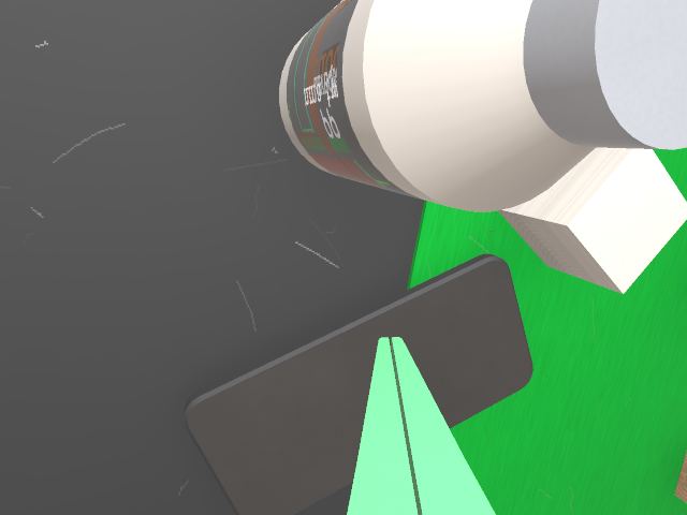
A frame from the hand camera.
the bottle at <483, 92> z-depth: 7.5 centimeters.
the phone at <321, 382> distance from viewpoint: 19.5 centimeters.
the cube at <603, 217>/the point at <359, 380> farther from lens: The point at <359, 380>.
the point at <381, 274> z-depth: 20.3 centimeters.
the point at <301, 180> camera depth: 18.3 centimeters.
the point at <267, 178> distance from lens: 17.9 centimeters.
lens-to-point at <480, 396> distance: 22.2 centimeters.
measured depth of the point at <58, 221>: 16.1 centimeters.
